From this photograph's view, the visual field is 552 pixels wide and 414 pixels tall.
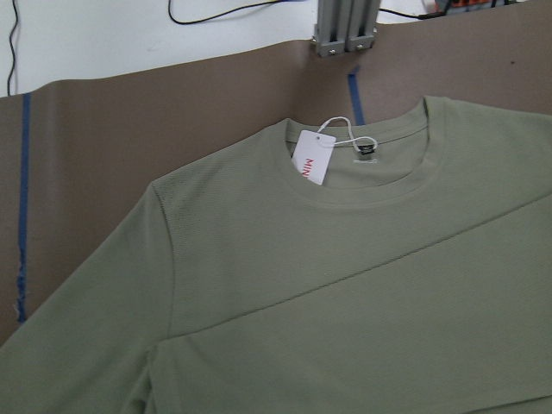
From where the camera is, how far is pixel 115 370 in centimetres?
40.2

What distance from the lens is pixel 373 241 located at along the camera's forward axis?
416mm

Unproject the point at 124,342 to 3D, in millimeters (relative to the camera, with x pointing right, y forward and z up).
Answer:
(-156, 409, -141)

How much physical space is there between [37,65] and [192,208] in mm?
411

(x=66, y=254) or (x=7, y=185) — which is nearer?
(x=66, y=254)

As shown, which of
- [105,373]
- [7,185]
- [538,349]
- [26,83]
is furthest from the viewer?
[26,83]

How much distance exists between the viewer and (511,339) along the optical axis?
1.239 feet

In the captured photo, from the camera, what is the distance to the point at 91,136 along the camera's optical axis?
47.5 centimetres

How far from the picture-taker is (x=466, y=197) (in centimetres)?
42.1

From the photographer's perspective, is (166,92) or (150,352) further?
(166,92)

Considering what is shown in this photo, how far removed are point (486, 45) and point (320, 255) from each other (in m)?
0.319

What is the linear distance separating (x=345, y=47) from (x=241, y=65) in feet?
0.414

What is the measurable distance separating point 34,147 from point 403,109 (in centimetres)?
43.6

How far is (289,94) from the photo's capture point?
1.541 feet

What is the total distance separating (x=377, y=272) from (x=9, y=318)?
1.285 ft

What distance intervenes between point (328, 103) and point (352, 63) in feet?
0.194

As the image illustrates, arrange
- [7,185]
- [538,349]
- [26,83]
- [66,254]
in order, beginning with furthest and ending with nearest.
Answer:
[26,83], [7,185], [66,254], [538,349]

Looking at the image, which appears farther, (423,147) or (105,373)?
(423,147)

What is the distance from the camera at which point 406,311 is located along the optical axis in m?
0.392

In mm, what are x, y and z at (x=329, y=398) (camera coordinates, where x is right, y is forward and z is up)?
(49, 377, -182)

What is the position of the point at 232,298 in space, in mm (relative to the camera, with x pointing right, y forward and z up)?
(-46, 411, -96)

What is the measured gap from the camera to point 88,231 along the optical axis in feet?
1.456

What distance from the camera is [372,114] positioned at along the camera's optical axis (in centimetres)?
45.6
